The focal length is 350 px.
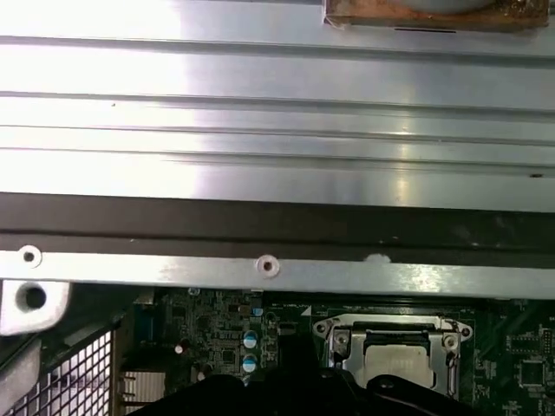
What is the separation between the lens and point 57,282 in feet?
0.24

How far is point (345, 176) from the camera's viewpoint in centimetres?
25.2

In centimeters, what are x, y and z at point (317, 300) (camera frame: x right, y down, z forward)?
(2.7, 5.6, 21.9)

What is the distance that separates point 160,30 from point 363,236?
0.24 meters

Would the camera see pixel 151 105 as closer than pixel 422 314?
No

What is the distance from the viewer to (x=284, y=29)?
0.24 m

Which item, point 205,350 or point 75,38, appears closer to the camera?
point 205,350

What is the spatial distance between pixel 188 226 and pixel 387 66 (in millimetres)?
229

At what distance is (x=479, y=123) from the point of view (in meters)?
0.25

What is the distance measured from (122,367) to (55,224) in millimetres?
152

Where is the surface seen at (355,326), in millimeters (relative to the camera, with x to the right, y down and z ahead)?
(51, 73, 217)

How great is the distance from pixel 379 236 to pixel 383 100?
20.4 centimetres

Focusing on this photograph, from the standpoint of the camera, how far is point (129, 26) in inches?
9.57

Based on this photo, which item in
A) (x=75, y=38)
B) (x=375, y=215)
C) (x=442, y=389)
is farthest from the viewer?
(x=75, y=38)

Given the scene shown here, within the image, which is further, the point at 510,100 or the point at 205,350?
the point at 510,100

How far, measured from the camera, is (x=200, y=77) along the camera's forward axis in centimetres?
24.5

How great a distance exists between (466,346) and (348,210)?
20.4 centimetres

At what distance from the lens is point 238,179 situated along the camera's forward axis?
0.816 ft

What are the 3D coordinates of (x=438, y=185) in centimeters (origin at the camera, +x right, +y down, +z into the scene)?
(11.9, -1.9, 25.1)

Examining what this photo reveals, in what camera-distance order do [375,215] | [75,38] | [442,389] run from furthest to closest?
[75,38]
[442,389]
[375,215]

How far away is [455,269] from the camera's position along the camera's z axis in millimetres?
72

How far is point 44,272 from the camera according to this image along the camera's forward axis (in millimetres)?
72

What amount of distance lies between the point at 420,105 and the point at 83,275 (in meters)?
0.25
